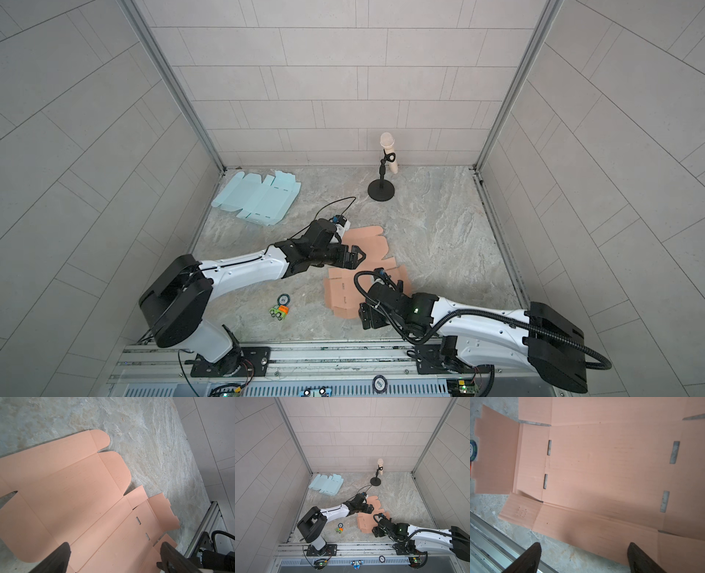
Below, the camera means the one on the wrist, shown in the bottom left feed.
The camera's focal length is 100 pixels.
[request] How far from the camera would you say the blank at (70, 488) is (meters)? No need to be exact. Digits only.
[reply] 0.17
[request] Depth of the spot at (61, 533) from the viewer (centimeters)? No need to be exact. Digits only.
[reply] 15
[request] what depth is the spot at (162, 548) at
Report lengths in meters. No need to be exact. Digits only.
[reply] 0.09
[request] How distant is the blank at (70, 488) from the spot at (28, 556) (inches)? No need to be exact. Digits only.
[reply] 4
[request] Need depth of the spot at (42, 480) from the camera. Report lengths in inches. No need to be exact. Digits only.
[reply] 6
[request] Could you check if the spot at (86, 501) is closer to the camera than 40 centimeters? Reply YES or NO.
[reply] YES.
